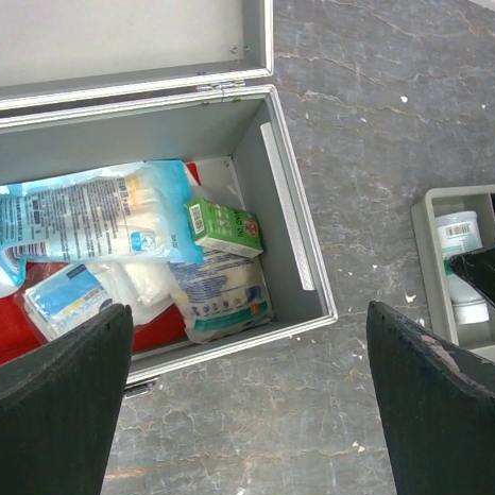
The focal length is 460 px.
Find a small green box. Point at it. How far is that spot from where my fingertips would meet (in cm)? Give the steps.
Where the fingertips would meet: pixel (247, 313), depth ≈ 14.9 cm
Small green box: pixel (225, 225), depth ≈ 34.4 cm
Forward = object depth − fingertip depth = 34.4 − 14.9 = 19.5 cm
Right of the fingertips ≈ -1.9 cm
Down from the fingertips ≈ -4.1 cm
Total distance = √(forward² + right² + down²) = √(19.5² + (-1.9)² + (-4.1)²) = 20.0 cm
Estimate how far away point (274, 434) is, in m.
0.380
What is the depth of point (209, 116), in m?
0.309
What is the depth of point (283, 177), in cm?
29.7
